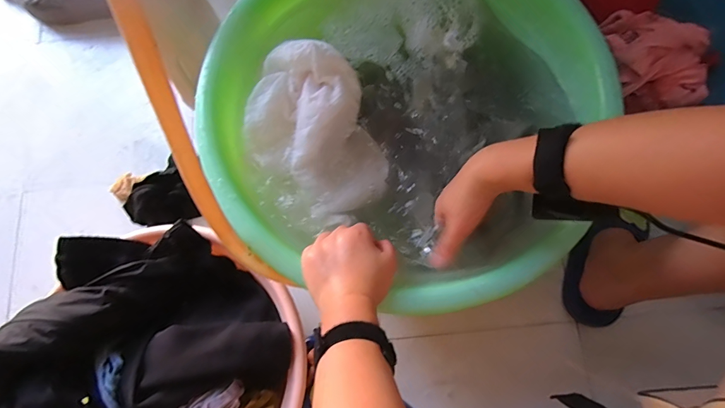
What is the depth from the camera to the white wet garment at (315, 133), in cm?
47.0
